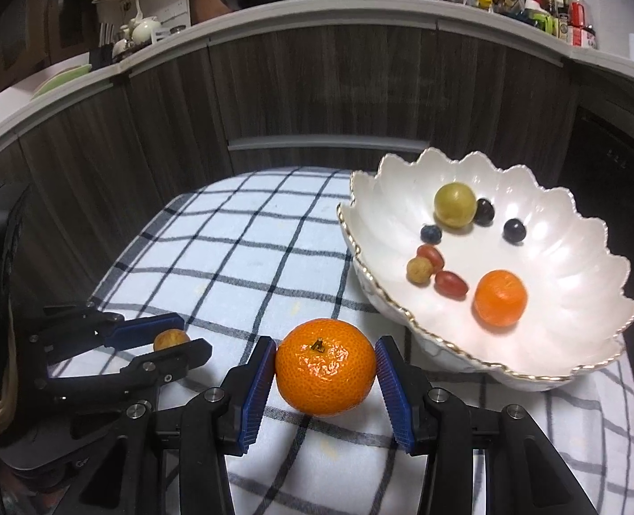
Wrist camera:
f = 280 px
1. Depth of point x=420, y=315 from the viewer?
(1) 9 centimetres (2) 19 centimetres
(2)
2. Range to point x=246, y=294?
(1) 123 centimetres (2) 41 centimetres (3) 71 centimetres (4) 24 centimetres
(4)
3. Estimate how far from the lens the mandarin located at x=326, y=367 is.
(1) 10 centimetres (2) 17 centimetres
(1)
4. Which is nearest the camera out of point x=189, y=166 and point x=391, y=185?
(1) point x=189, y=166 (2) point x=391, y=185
(2)
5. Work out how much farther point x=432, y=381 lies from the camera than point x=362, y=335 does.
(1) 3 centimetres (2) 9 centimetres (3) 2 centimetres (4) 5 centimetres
(4)
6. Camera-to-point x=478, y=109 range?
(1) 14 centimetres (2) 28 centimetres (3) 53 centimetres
(3)
